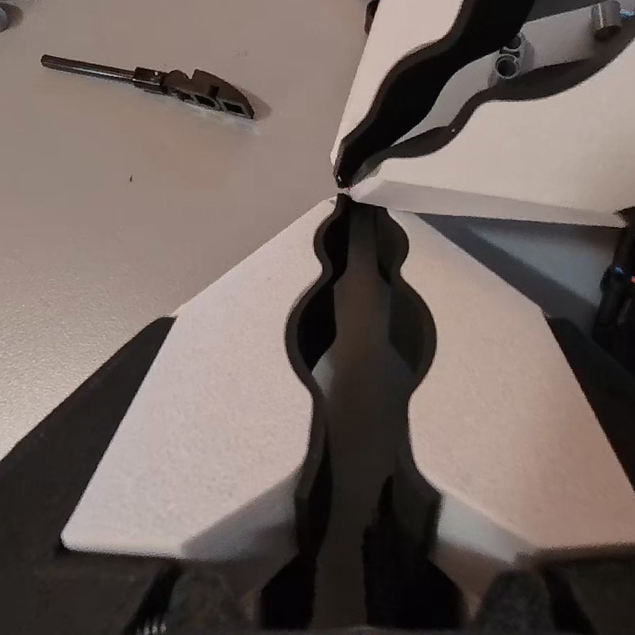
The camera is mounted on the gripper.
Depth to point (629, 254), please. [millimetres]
138
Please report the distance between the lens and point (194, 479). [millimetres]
74
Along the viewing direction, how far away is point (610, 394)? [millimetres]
79
